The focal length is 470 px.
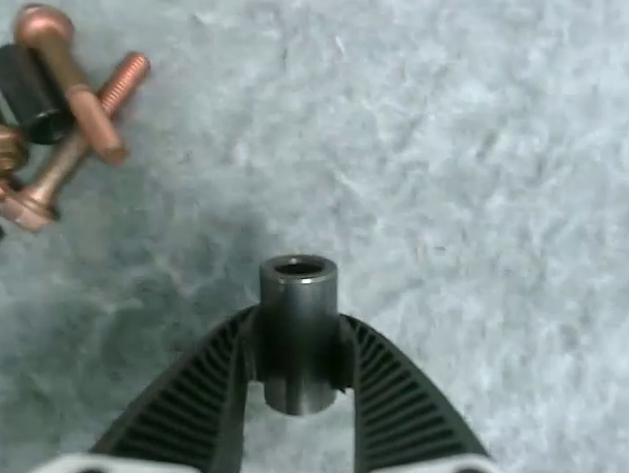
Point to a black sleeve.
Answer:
[298, 318]

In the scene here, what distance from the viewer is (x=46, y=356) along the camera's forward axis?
0.521 ft

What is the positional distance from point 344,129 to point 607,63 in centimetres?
9.7

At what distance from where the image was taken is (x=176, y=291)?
161 mm

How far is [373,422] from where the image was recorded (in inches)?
3.49

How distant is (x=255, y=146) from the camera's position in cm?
17.0

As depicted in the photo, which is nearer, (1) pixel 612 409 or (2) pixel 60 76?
(1) pixel 612 409

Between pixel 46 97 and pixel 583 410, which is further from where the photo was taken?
pixel 46 97

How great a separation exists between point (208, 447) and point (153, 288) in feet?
0.291

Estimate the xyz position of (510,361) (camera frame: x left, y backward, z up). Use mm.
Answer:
(-61, -147, -39)

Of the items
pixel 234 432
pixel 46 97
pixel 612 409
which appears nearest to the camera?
pixel 234 432

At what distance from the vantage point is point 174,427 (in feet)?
0.279

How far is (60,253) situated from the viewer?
16.7 cm

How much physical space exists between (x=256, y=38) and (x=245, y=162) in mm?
50

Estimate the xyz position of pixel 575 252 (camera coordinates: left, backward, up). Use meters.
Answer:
(-0.085, -0.153, -0.005)

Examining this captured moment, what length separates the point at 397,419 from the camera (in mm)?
89

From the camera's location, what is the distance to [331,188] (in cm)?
16.5

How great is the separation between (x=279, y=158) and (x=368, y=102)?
38 mm
